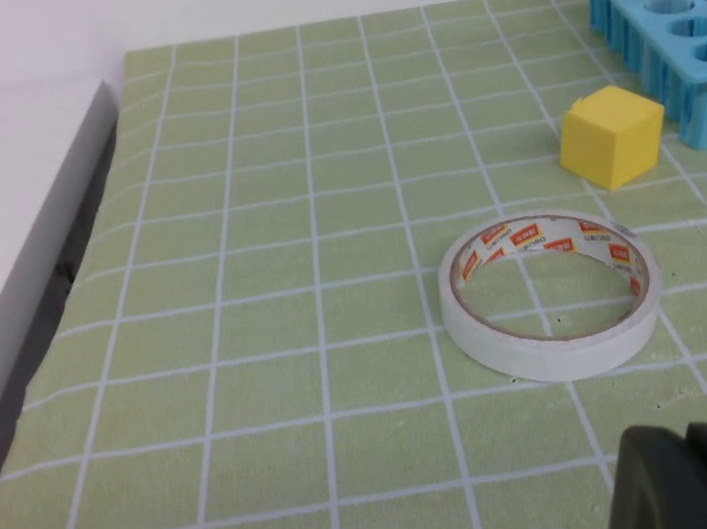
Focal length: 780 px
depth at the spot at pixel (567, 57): 559 millimeters
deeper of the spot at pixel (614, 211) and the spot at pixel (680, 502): The spot at pixel (614, 211)
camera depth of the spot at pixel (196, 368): 360 millimeters
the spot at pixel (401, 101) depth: 543 millimeters
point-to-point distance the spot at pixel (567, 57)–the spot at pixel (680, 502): 515 millimeters
